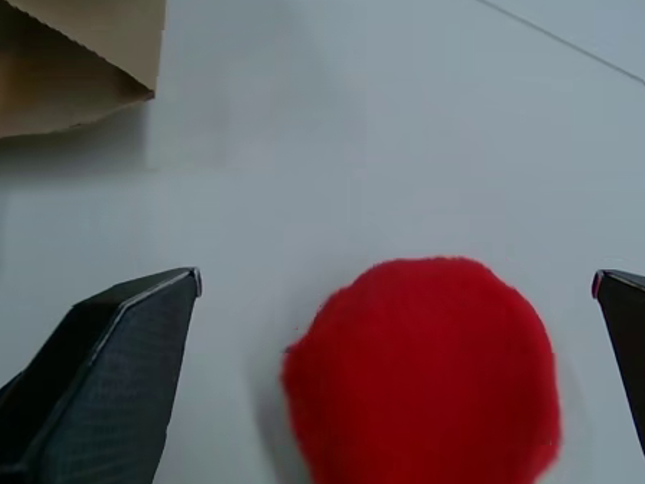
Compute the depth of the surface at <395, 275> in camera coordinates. 133 millimeters
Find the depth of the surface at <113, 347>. 70 millimeters
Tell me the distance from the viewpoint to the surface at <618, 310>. 91 millimeters
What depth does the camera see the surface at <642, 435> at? 83 millimeters
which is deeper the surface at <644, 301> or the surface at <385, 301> the surface at <385, 301>
